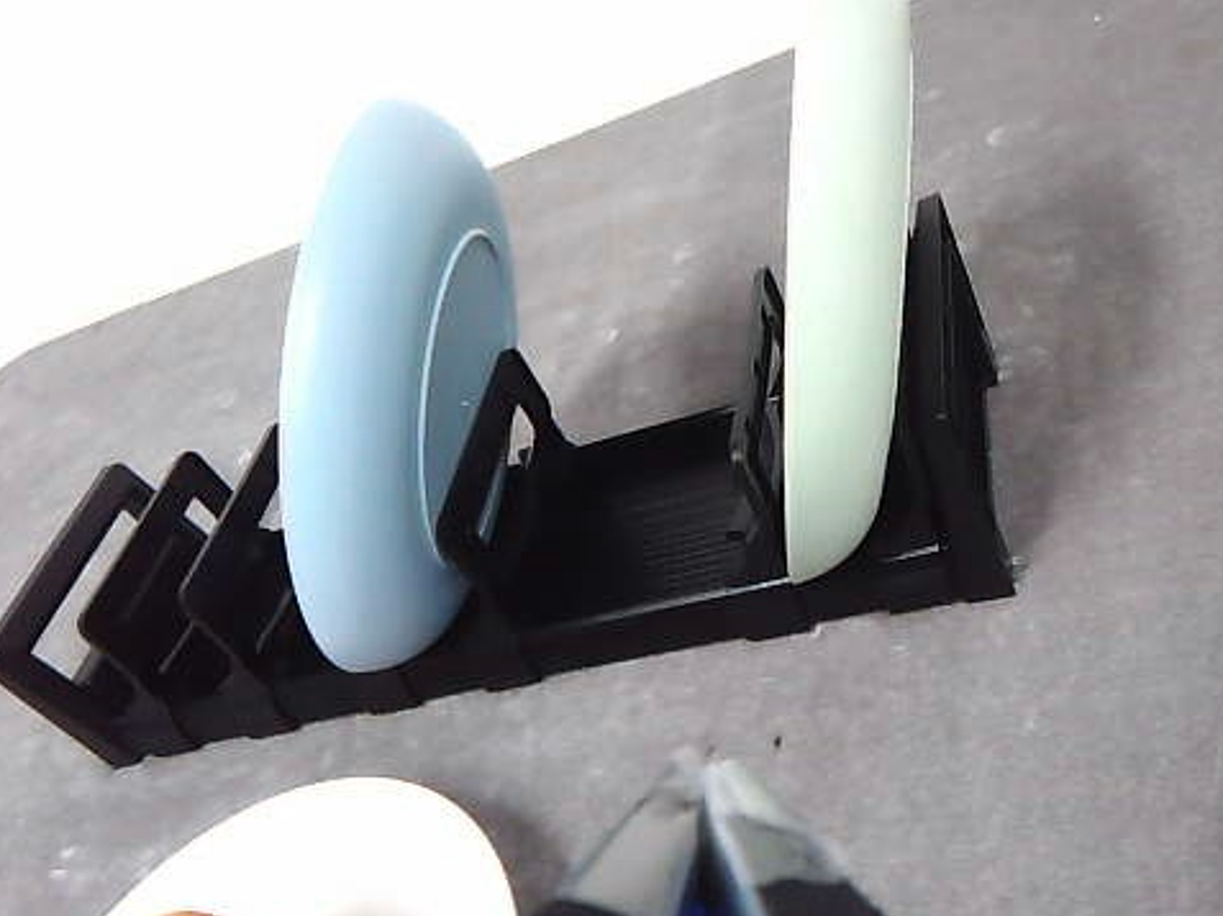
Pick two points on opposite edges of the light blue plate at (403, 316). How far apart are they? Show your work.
Physical size ≈ 18.3 cm
Edges: (334, 664), (443, 120)
Apparent size = √((443 - 334)² + (664 - 120)²) = 555 px
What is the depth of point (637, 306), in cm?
59.9
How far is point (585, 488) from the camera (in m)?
0.494
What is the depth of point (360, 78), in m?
0.778
